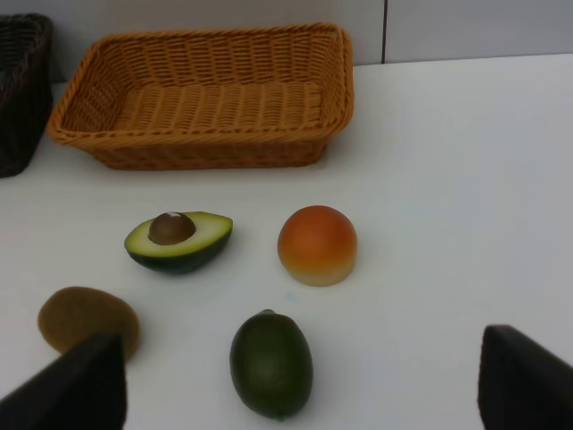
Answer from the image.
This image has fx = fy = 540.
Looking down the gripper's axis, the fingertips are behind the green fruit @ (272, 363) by 19 cm.
